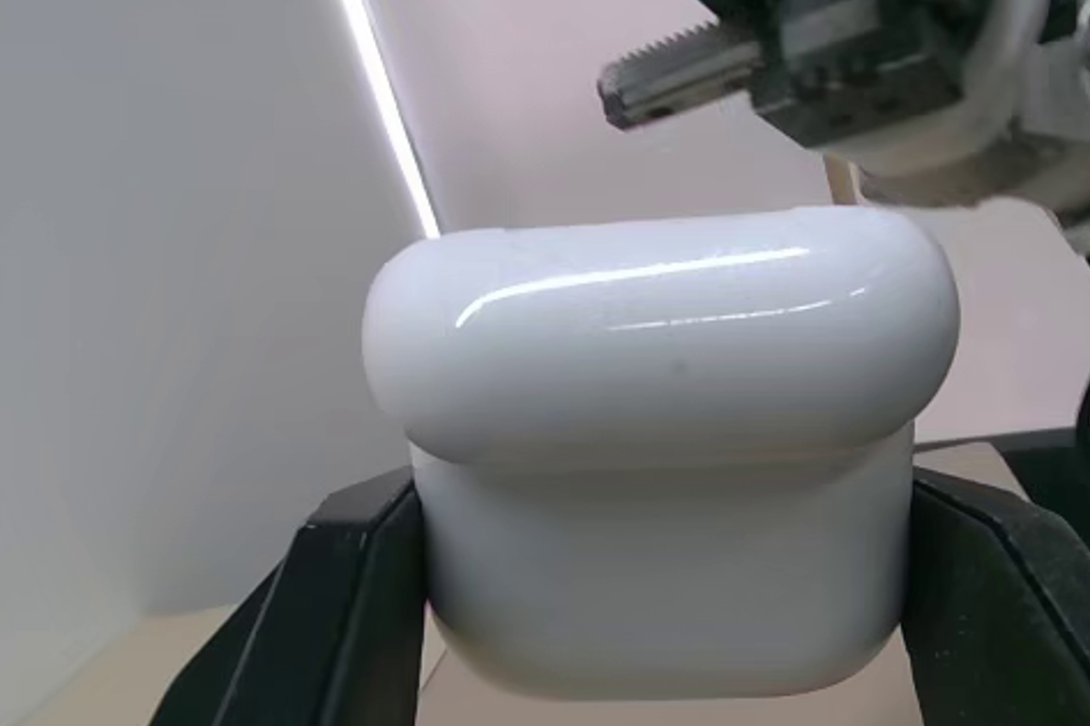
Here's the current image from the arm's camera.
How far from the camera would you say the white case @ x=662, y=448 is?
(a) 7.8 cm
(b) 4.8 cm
a
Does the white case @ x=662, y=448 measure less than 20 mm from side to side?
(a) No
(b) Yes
a
